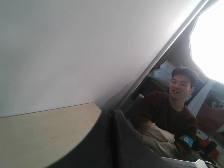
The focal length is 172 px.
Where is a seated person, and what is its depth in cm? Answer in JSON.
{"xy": [167, 115], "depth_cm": 134.6}
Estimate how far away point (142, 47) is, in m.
1.118
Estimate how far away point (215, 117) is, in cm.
347.2
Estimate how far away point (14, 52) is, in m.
0.473
